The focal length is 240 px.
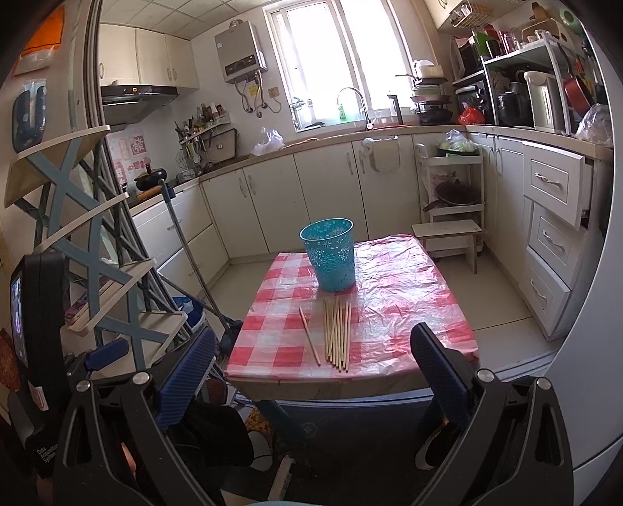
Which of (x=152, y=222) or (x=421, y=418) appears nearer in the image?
(x=421, y=418)

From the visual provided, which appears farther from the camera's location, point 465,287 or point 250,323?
point 465,287

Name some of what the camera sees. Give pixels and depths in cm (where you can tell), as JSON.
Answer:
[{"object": "red-and-white checked cloth", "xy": [408, 308], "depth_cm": 49.4}, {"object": "tiered rack", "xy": [94, 249]}, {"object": "turquoise perforated cup", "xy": [329, 254], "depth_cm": 55.4}, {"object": "small white stool", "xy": [446, 228], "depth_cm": 112.1}]

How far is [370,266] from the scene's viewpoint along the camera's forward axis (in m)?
0.682

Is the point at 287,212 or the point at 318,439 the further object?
the point at 287,212

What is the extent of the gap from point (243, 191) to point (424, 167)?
118.5 cm

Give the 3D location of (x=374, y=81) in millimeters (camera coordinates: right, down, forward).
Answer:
(506, -1472, 1520)

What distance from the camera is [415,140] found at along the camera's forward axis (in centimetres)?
121.1

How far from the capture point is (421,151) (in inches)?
42.50

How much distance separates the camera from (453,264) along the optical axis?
1.250 metres

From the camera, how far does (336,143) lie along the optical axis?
51.79 inches

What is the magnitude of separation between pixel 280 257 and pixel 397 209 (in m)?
0.950

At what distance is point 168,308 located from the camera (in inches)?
21.57

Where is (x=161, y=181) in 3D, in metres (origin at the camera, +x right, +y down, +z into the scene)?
(-0.499, -0.261, 0.642)

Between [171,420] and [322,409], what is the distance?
2.653 ft

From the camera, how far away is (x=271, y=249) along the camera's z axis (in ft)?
5.891

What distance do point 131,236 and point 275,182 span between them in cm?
109.7

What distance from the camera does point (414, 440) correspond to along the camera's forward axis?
1.741 ft
